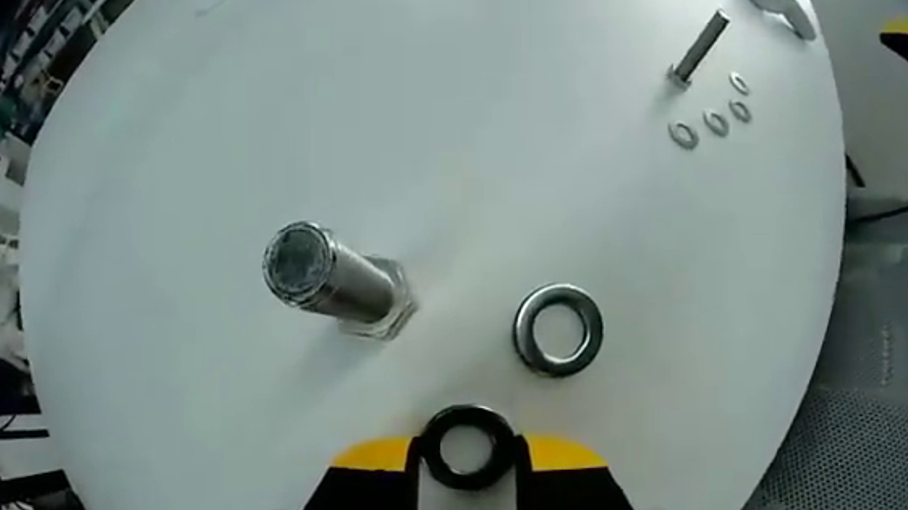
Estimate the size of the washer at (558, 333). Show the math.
Actual span ≈ 3.6 cm
Edge pixels: (558, 284), (558, 376)
Apparent span = 376 − 284 = 92 px
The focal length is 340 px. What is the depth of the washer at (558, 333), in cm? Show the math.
Distance from the camera = focal length × actual span ÷ apparent span = 340 × 3.6 ÷ 92 = 13.3 cm
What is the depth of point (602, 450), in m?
0.122
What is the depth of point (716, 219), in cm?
13.7
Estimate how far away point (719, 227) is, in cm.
13.6
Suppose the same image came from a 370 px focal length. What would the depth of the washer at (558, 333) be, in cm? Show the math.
Distance from the camera = focal length × actual span ÷ apparent span = 370 × 3.6 ÷ 92 = 14.5 cm
